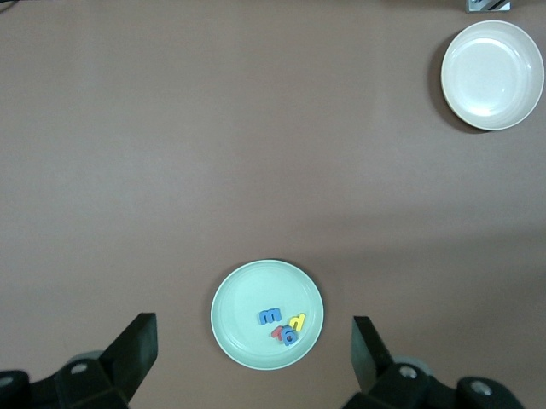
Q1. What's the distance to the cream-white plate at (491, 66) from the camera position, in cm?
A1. It's about 62.0 cm away.

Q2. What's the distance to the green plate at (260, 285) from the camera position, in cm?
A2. It's about 60.3 cm away.

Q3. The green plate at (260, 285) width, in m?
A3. My estimate is 0.203 m.

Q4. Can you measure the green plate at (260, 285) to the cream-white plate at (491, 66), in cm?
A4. 60.0 cm or so.

